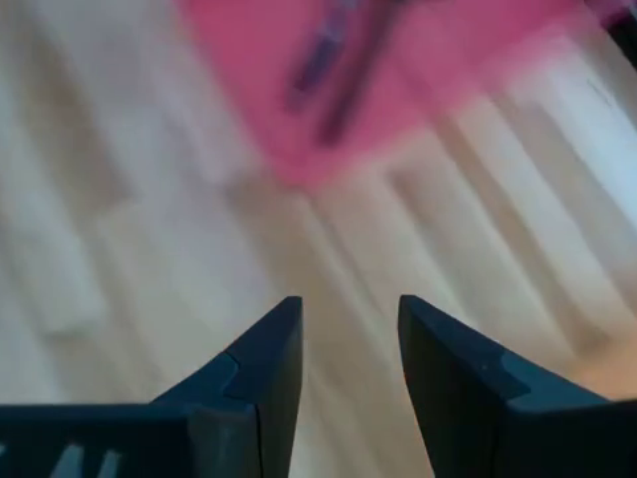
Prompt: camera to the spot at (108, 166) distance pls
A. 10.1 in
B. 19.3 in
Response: A.

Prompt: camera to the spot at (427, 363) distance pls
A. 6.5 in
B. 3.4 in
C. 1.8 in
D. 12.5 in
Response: B.

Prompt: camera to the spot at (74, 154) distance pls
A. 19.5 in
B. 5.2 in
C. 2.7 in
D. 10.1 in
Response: D.

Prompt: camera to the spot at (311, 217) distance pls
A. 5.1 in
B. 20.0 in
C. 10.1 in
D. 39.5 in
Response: C.

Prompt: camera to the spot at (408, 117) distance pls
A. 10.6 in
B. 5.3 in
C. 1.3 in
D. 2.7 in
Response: A.

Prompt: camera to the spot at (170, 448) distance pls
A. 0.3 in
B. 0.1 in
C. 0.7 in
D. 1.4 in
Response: D.

